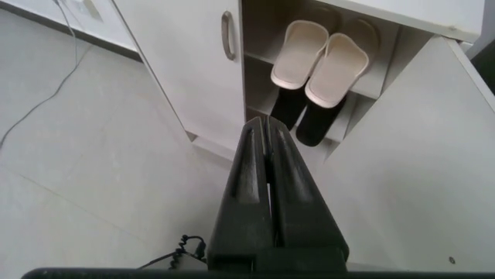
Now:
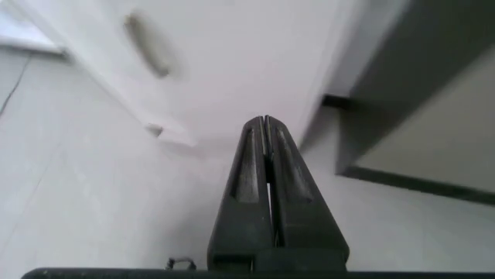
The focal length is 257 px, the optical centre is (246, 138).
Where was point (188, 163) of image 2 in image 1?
[214, 170]
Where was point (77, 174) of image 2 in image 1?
[112, 160]
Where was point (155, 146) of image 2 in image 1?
[187, 149]
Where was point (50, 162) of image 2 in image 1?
[91, 144]
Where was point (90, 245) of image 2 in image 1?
[113, 227]
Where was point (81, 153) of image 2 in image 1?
[119, 142]
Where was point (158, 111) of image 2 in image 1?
[202, 121]
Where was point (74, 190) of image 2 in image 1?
[107, 174]
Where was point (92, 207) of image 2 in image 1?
[120, 193]
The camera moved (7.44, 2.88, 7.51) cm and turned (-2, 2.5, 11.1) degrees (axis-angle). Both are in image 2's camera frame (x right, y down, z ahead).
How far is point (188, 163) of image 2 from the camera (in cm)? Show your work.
In image 1: (214, 170)
Lens distortion: small
Corrected for the turn = (214, 170) rotated by (2, -2.5, -11.1) degrees = (209, 168)
Shift in x = 209 − 188 = 21 px
Pixels from centre = 209 − 246 = -37 px
Depth = (focal length × move right − pixels from centre × move ahead) ÷ shift = (257 × 7.44 − (-37) × 7.51) ÷ 21 = (1912.08 − (-277.87)) ÷ 21 = 2189.95 ÷ 21 = 104.3 cm
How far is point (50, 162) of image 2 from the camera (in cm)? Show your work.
In image 1: (91, 144)
Lens distortion: small
Corrected for the turn = (91, 144) rotated by (2, -2.5, -11.1) degrees = (79, 167)
Shift in x = 79 − 50 = 29 px
Pixels from centre = 79 − 246 = -167 px
Depth = (focal length × move right − pixels from centre × move ahead) ÷ shift = (257 × 7.44 − (-167) × 7.51) ÷ 29 = (1912.08 − (-1254.17)) ÷ 29 = 3166.25 ÷ 29 = 109.2 cm
